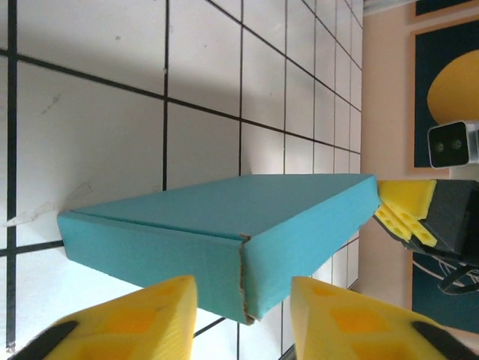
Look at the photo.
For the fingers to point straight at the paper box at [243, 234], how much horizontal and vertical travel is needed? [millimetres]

0mm right and 9mm up

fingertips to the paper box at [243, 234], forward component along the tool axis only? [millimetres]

approx. 17mm

